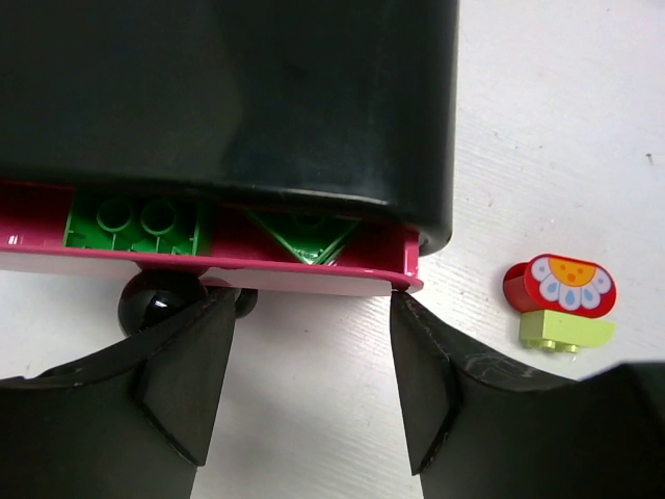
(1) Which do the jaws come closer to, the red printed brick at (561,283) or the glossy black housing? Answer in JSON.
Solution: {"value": "glossy black housing"}
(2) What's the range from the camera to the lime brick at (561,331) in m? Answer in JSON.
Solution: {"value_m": 0.264}
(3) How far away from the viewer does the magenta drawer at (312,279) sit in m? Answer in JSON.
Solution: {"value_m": 0.136}
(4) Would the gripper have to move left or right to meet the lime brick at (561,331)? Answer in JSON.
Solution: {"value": "right"}
